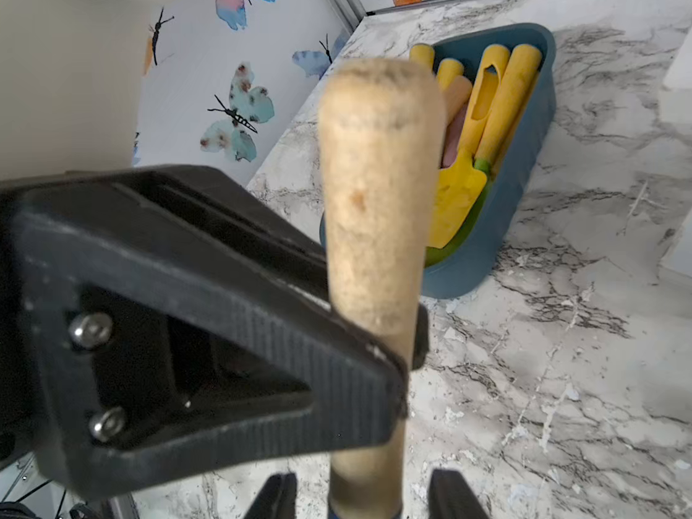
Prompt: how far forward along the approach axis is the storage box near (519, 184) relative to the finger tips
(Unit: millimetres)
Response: 275

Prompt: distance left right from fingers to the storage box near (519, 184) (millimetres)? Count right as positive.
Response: 137

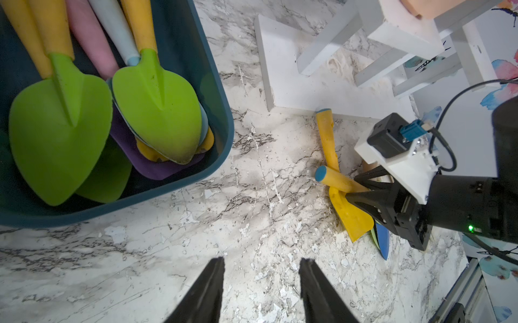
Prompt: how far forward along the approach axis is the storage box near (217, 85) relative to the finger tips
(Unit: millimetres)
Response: 120

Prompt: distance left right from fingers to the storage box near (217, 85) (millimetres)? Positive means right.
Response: -40

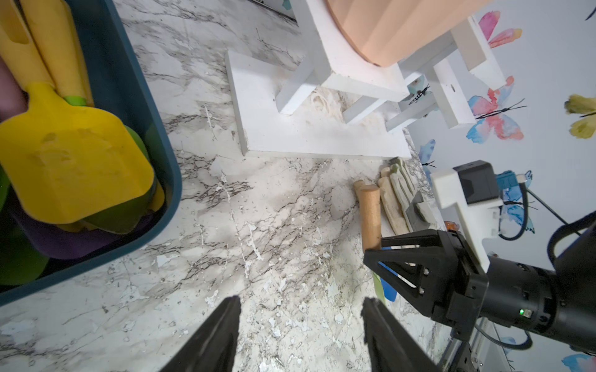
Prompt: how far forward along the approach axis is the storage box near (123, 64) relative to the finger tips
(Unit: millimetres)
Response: 150

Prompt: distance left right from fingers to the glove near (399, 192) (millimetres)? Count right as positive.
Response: 218

